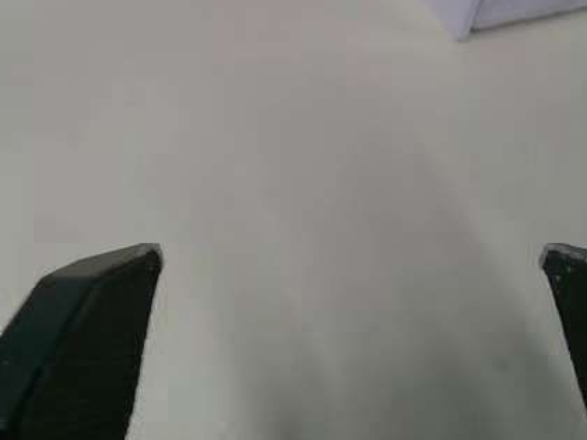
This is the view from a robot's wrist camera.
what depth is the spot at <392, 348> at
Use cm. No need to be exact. Roughly 20 cm.
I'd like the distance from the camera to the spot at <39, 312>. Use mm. Roughly 67 mm.
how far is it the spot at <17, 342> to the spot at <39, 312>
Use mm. Roughly 5 mm.
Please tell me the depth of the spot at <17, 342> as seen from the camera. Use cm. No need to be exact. Roughly 6 cm.
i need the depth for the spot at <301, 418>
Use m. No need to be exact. Roughly 0.19 m.
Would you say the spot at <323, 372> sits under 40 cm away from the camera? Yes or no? Yes.
